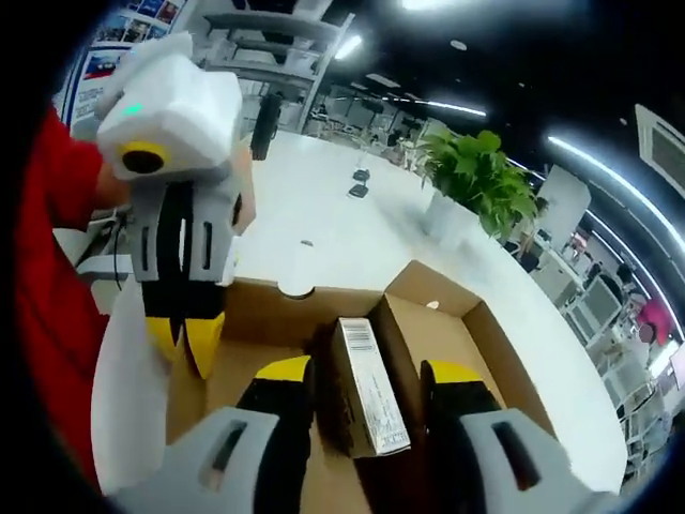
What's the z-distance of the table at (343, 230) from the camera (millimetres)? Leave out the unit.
453
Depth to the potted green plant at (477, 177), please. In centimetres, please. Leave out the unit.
45.5
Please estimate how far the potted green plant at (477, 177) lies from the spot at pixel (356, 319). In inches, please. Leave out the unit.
18.0
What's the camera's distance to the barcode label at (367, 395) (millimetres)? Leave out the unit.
138
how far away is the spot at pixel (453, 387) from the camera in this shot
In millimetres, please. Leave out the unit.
77
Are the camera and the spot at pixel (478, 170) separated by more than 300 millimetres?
Yes
